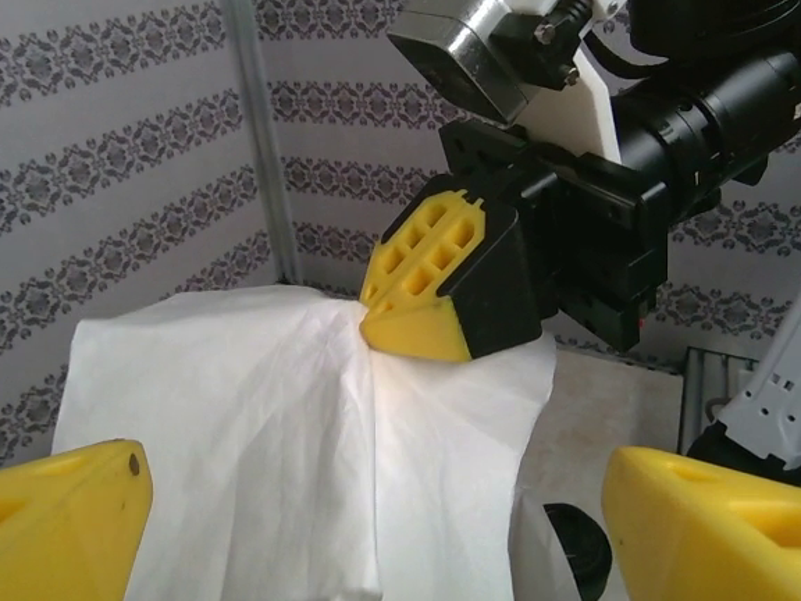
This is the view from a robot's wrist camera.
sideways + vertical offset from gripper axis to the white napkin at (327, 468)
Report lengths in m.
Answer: It's 0.013 m left and 0.044 m down.
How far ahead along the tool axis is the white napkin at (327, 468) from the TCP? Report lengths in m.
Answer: Approx. 0.043 m.
